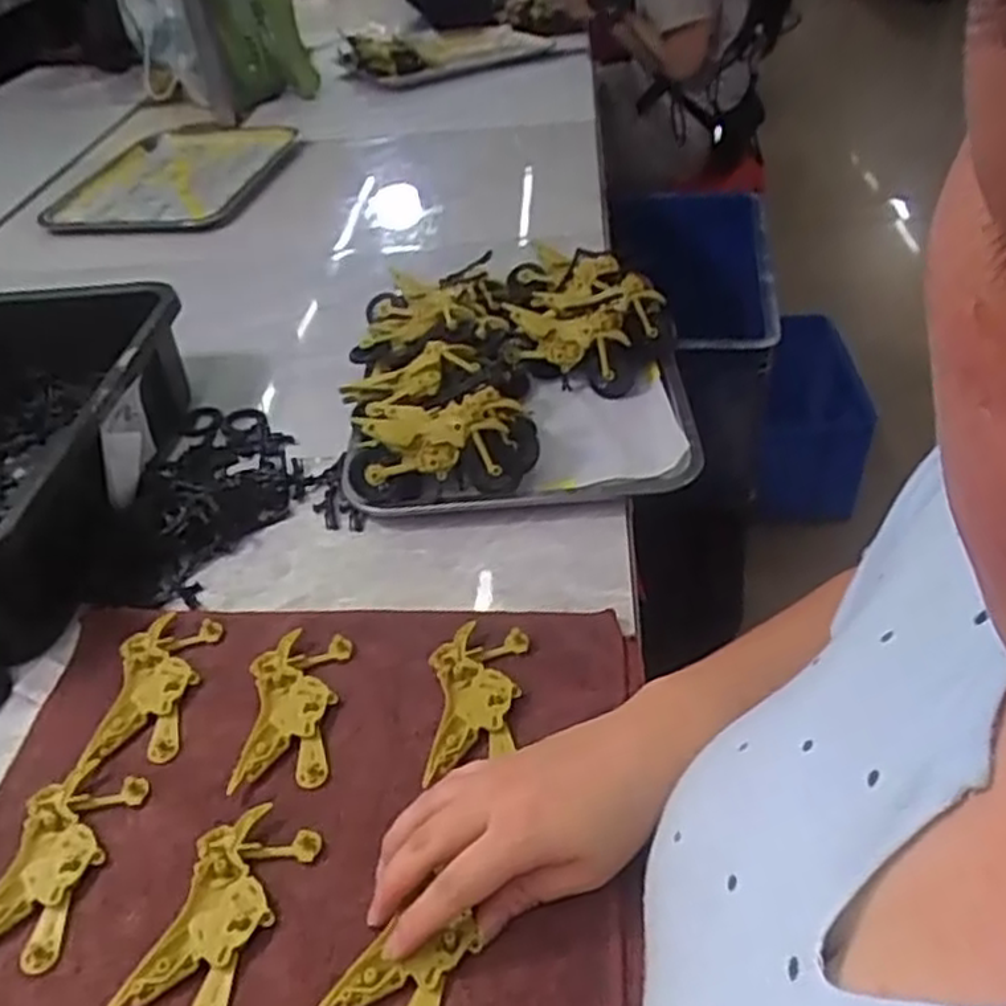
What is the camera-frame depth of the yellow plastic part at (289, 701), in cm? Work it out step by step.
Opposite edges: (339, 633), (309, 790)
Real size across the line of sight: about 9.0 cm
Size in the image = sqrt((339 - 309)^2 + (790 - 633)^2) = 160 px
Focal length: about 880 px
Depth = focal length * real size / size in the image = 880 * 9.0 / 160 = 49.5 cm
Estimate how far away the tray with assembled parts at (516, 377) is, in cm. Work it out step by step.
Opposite edges: (339, 391), (684, 389)
Real size across the line of sight: about 28.4 cm
Size in the image = sqrt((684 - 339)^2 + (391 - 389)^2) = 345 px
Depth = focal length * real size / size in the image = 880 * 28.4 / 345 = 72.4 cm
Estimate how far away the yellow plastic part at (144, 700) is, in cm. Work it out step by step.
Opposite edges: (218, 622), (68, 785)
Real size across the line of sight: about 13.0 cm
Size in the image = sqrt((218 - 68)^2 + (785 - 622)^2) = 222 px
Depth = focal length * real size / size in the image = 880 * 13.0 / 222 = 51.5 cm
